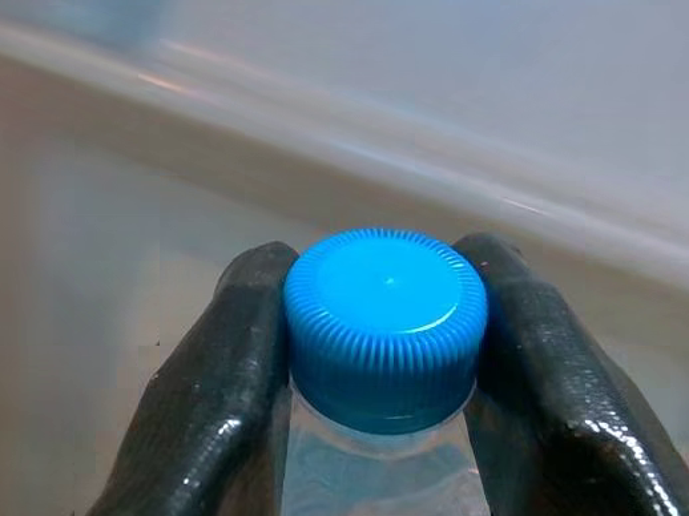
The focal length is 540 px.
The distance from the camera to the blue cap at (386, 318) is 7.3 cm.
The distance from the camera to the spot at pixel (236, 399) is 6.1 cm.
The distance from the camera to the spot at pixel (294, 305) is 7.5 cm.
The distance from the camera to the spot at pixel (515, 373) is 6.7 cm.
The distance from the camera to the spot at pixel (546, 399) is 6.2 cm.
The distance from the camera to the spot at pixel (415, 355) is 7.0 cm.
